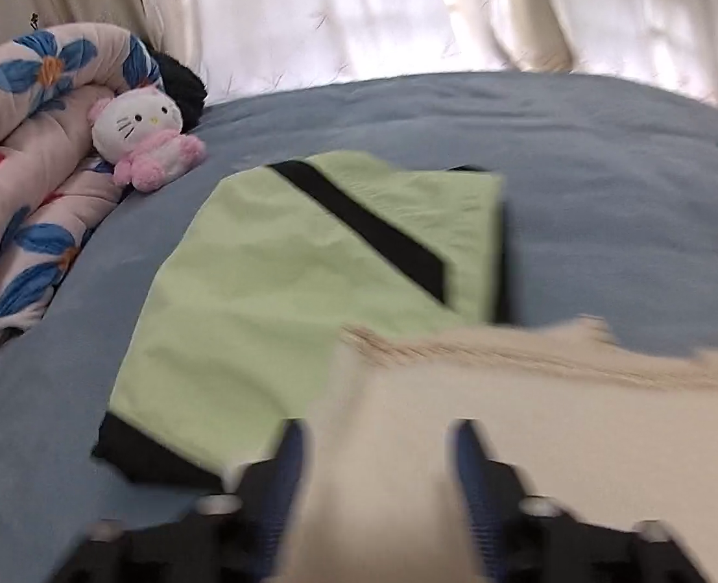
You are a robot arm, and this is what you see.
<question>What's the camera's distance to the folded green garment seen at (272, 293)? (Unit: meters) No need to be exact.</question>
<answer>0.24</answer>
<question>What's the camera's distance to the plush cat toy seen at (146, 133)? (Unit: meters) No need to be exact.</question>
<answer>0.55</answer>
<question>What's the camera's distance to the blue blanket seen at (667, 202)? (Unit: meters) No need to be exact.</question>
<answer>0.29</answer>
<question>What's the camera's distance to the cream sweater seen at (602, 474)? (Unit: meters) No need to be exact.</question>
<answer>0.13</answer>
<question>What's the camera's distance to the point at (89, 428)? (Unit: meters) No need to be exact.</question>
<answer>0.24</answer>
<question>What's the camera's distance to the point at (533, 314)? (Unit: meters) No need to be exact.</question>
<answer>0.23</answer>
